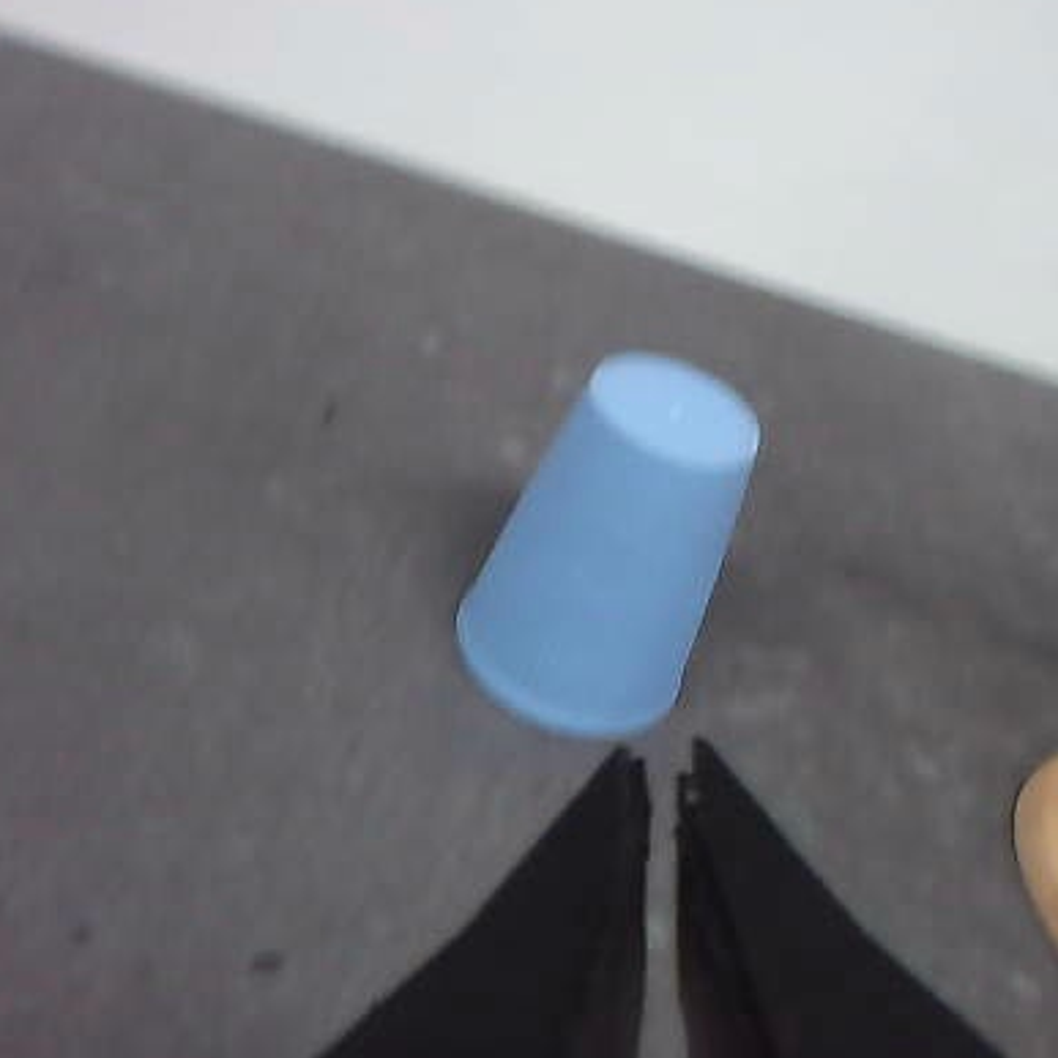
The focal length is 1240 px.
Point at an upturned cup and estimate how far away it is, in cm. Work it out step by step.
Position in the image: (608, 548)
Edges: (541, 726), (670, 360)
Apparent size = √((670 − 541)² + (726 − 360)²) = 388 px
True size ≈ 12.9 cm
Depth = focal length × true size ÷ apparent size = 1240 × 12.9 ÷ 388 = 41.2 cm
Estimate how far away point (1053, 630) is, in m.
0.574
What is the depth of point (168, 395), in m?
0.482
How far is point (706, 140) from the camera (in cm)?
72.9
